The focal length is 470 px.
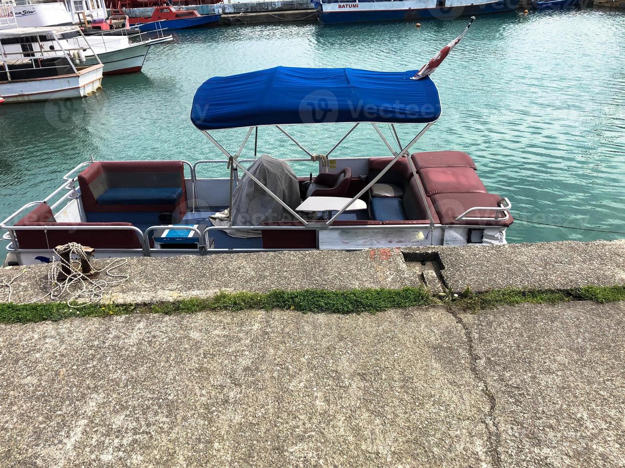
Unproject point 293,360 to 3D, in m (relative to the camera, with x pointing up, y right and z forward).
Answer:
(-1.09, -0.16, 4.05)

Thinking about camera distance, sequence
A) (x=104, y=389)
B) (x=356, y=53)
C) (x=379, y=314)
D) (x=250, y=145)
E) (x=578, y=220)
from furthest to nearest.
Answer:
(x=356, y=53) → (x=250, y=145) → (x=578, y=220) → (x=379, y=314) → (x=104, y=389)

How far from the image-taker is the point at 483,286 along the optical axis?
482 centimetres

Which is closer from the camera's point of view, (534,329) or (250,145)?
(534,329)

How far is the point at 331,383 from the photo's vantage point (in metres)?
3.82

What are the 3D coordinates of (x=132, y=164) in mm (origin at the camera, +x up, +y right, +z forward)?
(1247, -3231, 8414)

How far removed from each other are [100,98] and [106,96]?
498 millimetres

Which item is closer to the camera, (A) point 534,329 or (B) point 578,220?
(A) point 534,329

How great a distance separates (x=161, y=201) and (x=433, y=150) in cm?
986

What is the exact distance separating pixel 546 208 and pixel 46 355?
35.2 ft

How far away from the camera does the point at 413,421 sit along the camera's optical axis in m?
3.49

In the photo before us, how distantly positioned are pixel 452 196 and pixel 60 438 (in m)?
5.60

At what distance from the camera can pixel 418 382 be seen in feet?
12.5

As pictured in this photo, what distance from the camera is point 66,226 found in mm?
6652

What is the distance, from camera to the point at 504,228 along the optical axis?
672 centimetres

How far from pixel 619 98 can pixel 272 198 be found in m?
17.4

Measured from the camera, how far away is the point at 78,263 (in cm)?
519

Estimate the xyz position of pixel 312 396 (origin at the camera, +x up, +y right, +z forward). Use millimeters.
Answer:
(-1286, -4, 3709)

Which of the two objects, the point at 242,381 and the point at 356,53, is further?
the point at 356,53

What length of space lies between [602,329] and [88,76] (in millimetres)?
26528

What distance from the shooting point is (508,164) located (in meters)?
13.4

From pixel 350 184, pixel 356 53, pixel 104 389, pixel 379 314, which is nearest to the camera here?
pixel 104 389

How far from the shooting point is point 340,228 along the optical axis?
21.8ft
